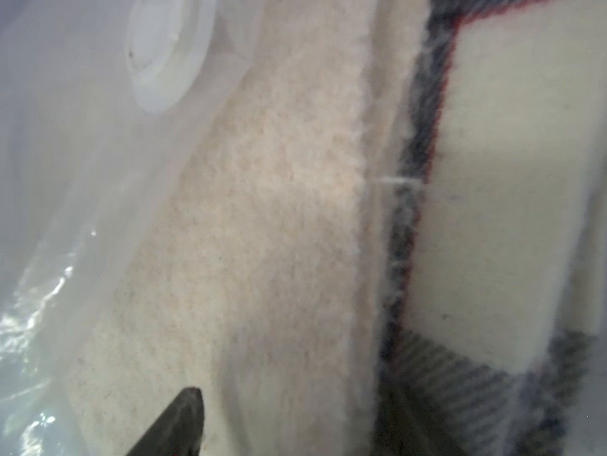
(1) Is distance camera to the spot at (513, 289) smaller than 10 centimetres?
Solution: yes
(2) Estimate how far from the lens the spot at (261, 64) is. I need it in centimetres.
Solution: 10.2 centimetres
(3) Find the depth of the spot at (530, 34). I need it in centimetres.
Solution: 7.5 centimetres
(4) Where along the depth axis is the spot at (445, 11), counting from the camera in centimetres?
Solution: 8.4 centimetres
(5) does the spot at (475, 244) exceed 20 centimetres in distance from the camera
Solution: no
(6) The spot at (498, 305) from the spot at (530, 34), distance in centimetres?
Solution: 6.1 centimetres
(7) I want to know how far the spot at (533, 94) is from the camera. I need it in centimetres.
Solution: 7.2 centimetres
